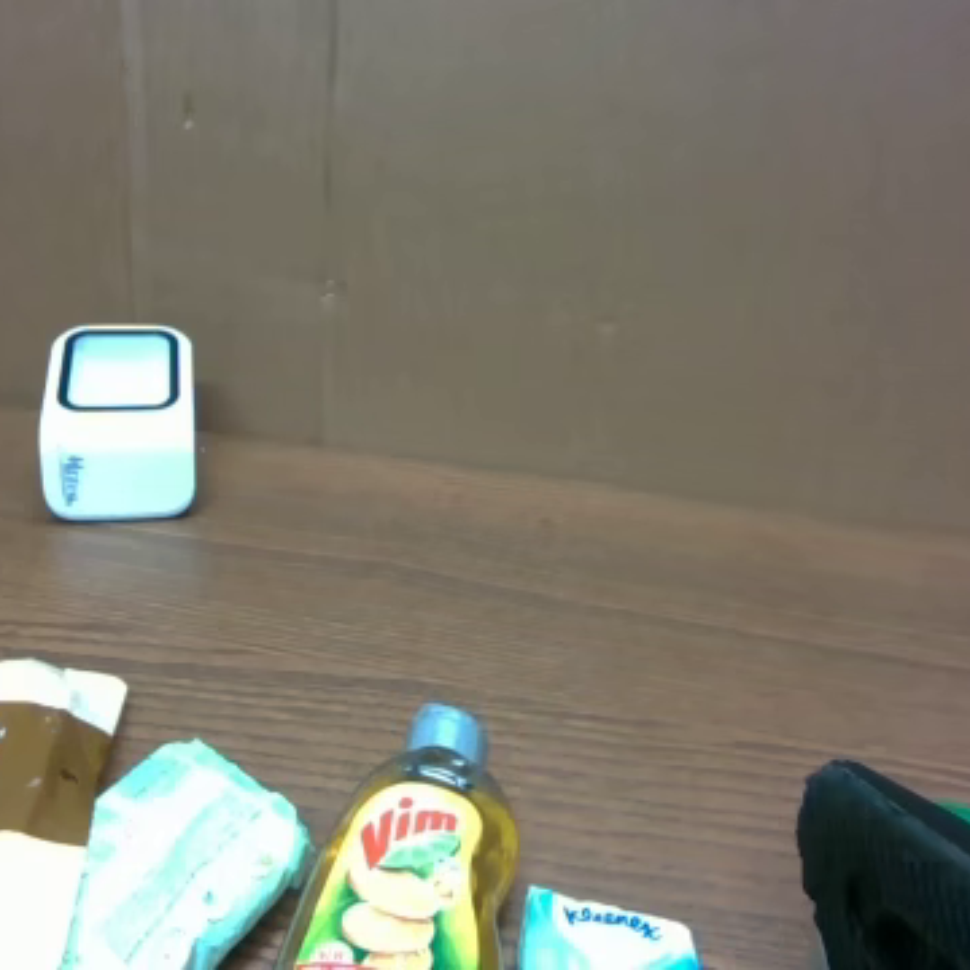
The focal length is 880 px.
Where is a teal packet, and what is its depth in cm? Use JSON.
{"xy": [591, 925], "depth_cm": 26.4}
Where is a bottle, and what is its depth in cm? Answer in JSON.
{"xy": [418, 860], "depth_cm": 26.2}
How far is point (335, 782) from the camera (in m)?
0.349
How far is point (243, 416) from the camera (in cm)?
66.5
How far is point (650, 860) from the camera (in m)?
0.323
